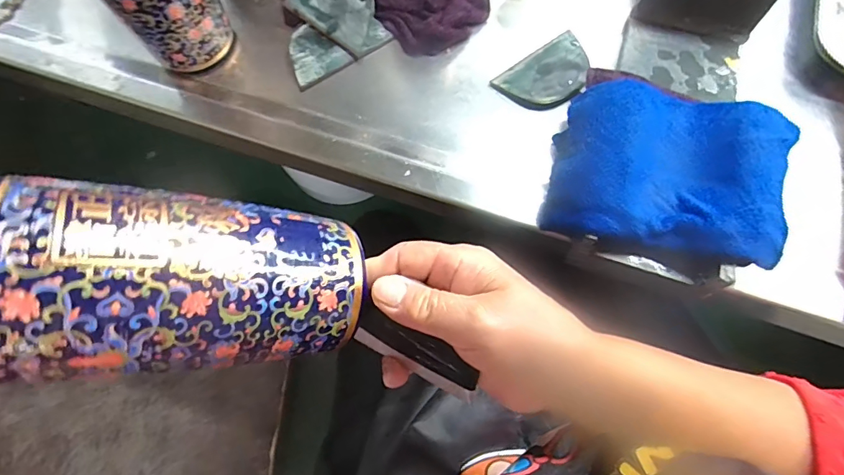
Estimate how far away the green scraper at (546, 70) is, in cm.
40.7
